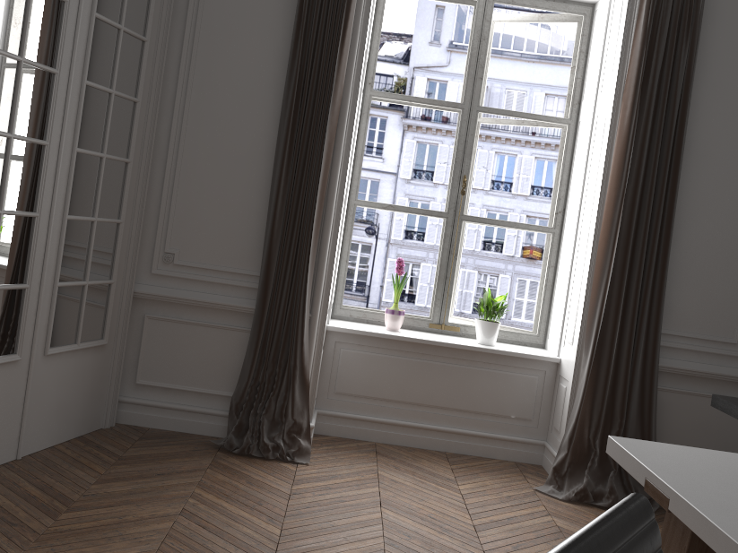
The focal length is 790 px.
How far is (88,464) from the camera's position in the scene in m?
3.88

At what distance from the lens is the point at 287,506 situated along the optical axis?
3.72m

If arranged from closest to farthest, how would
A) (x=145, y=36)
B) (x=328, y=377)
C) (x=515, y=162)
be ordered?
(x=145, y=36) → (x=328, y=377) → (x=515, y=162)

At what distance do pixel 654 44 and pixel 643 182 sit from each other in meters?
0.79

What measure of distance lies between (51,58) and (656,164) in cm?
323

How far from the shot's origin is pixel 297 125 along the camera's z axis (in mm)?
4512

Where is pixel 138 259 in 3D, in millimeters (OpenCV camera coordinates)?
(-1342, -100, 4609)

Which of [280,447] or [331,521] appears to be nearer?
[331,521]

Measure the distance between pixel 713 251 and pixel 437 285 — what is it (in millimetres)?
1707

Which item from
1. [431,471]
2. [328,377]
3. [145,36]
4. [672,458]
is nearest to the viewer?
[672,458]

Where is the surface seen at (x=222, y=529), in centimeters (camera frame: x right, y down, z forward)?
(-61, 105, 335)

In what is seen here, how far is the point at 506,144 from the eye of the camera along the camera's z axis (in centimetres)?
810

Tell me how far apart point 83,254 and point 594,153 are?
3017 millimetres

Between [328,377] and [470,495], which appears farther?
[328,377]

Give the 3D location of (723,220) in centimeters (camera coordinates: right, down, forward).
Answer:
(208, -33, 465)

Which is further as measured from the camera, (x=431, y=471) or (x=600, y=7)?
(x=600, y=7)

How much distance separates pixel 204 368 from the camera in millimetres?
4648

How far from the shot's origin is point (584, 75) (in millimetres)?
5248

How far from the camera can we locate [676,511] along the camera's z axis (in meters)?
2.13

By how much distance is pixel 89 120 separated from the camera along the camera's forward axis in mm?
3910

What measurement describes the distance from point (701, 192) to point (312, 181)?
89.6 inches

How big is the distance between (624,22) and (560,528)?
2.84 m

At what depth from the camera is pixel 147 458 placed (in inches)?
161
